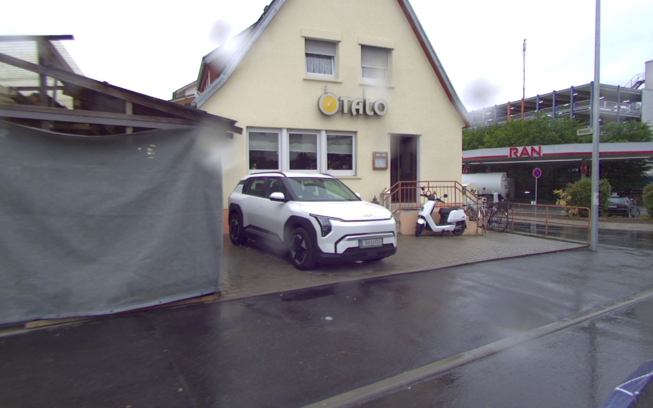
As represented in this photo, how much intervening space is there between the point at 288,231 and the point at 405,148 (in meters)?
8.03

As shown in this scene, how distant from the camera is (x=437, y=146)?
12776 millimetres

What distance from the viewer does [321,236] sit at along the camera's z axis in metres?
6.05

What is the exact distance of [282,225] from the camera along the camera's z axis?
690 centimetres

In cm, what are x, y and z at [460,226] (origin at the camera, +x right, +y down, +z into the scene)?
(375, 61, 1103)

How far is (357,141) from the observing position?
38.5ft

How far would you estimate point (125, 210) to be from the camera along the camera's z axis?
13.2ft

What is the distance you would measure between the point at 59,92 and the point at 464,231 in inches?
406

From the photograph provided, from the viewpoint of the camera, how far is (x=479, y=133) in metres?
59.4

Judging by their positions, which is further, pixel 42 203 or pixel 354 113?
pixel 354 113

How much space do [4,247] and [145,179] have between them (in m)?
1.35

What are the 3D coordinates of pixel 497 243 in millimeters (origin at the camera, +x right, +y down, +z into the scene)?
(4157, 920, 9638)

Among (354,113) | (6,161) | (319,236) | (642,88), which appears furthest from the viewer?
(642,88)

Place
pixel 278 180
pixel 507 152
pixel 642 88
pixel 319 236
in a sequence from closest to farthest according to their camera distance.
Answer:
pixel 319 236, pixel 278 180, pixel 507 152, pixel 642 88

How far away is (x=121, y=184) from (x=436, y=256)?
582cm

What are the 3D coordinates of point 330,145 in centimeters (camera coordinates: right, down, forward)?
(12, -171, 1172)

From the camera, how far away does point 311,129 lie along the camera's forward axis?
11.2 meters

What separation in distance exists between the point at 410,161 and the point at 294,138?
4.24 m

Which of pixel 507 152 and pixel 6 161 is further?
pixel 507 152

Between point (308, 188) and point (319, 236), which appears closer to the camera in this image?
point (319, 236)

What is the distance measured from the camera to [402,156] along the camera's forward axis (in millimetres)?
13610

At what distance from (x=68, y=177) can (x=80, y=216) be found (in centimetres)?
38

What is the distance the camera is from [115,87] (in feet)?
13.1
